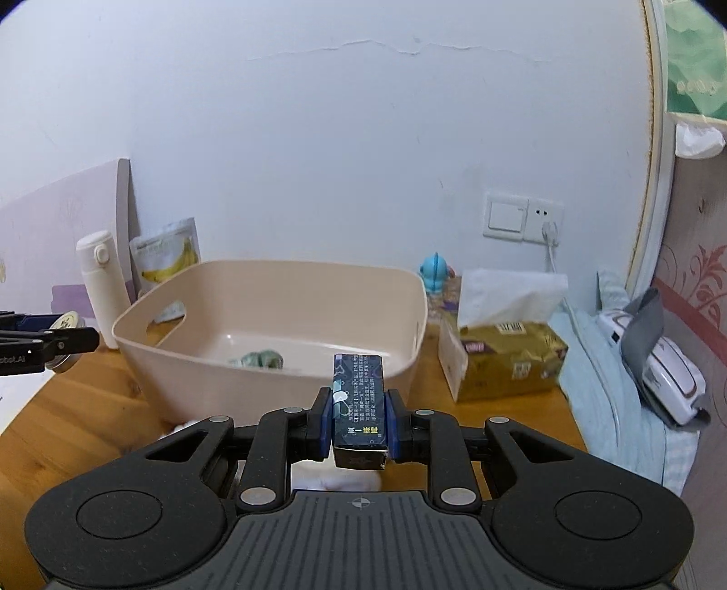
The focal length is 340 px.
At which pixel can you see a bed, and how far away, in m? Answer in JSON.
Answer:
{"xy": [627, 409], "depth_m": 0.344}

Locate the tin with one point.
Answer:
(66, 322)

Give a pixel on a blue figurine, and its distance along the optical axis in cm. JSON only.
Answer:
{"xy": [435, 272], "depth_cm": 57.0}

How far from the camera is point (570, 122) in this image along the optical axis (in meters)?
0.48

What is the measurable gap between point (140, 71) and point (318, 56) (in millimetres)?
425

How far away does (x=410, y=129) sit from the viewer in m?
0.54

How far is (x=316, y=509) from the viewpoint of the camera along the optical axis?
0.177 feet

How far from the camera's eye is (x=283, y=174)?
1.986 feet

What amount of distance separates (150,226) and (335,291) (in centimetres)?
57.9

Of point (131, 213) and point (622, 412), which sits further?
point (131, 213)

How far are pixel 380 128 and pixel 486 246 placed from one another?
0.31 m

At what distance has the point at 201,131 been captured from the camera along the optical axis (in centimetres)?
56.5

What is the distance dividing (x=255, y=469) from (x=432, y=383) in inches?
13.48

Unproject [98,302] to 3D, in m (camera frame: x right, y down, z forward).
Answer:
(-0.388, -0.024, 0.392)

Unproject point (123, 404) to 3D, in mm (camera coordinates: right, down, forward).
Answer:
(-296, 106, 338)

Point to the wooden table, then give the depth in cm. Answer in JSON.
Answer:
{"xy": [91, 409], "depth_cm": 32.2}

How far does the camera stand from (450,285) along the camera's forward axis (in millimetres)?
621

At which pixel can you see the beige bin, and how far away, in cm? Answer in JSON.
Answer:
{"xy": [191, 385], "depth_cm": 24.9}

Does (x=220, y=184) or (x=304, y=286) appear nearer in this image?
(x=304, y=286)

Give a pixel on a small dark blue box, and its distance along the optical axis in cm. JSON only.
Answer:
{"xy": [359, 404], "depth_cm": 12.0}

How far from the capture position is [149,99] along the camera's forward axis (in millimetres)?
523

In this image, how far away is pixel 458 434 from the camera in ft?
0.27

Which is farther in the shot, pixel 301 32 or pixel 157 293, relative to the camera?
pixel 301 32
